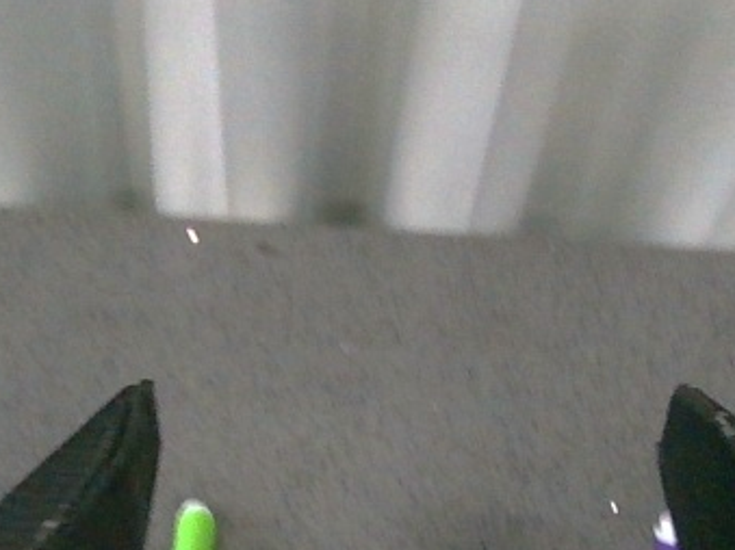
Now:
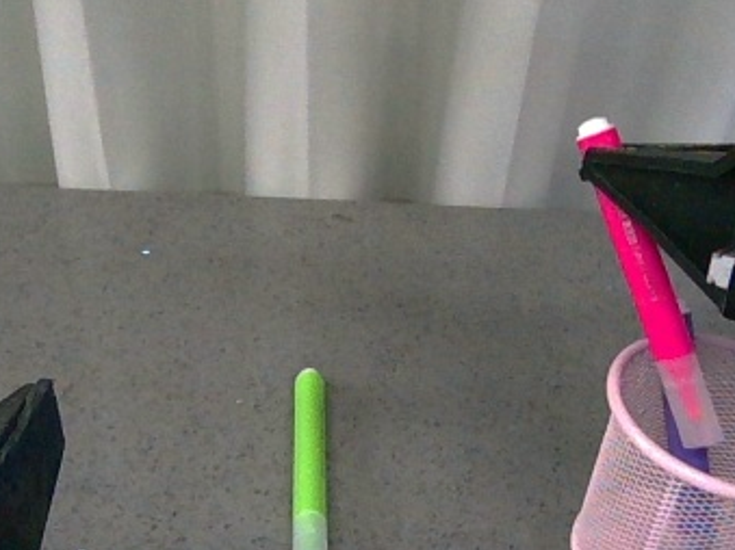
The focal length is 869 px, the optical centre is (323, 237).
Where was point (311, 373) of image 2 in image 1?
[197, 510]
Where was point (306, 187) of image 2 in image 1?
[225, 202]
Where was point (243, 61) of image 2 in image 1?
[141, 51]
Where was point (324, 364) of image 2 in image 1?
[221, 485]
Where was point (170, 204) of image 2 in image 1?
[53, 226]
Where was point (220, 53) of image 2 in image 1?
[114, 35]
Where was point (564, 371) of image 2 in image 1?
[530, 493]
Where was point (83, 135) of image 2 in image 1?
out of view
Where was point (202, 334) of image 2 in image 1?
[68, 435]
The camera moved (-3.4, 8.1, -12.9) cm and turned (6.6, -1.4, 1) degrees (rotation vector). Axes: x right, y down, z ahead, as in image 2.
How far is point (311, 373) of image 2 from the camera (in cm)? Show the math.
In image 1: (197, 510)
Lens distortion: small
With the camera's turn undone = (197, 510) rotated by (-6.6, 1.4, -1) degrees = (219, 626)
Parallax in y = 626 - 373 = 253 px
Pixels from centre = 626 - 237 = 389 px
Depth = (focal length * move down - pixels from centre * move ahead) / parallax = (869 * 8.1 - 389 * (-12.9)) / 253 = (7038.9 - (-5018.1)) / 253 = 12057 / 253 = 47.7 cm
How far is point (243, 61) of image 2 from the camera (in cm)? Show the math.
In image 1: (141, 51)
Lens distortion: small
With the camera's turn undone = (141, 51) rotated by (-6.6, 1.4, -1) degrees = (164, 157)
Parallax in y = 157 - 61 = 96 px
Pixels from centre = 157 - 237 = -80 px
Depth = (focal length * move down - pixels from centre * move ahead) / parallax = (869 * 8.1 - (-80) * (-12.9)) / 96 = (7038.9 - 1032) / 96 = 6006.9 / 96 = 62.6 cm
